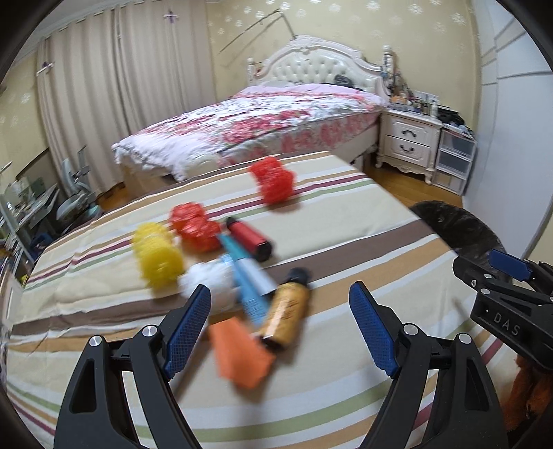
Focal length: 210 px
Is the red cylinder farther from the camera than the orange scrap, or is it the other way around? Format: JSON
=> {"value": "red cylinder"}
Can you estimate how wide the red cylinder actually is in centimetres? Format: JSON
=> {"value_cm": 2.2}
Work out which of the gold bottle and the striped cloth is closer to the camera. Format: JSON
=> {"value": "gold bottle"}
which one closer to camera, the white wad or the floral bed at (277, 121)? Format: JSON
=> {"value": "white wad"}
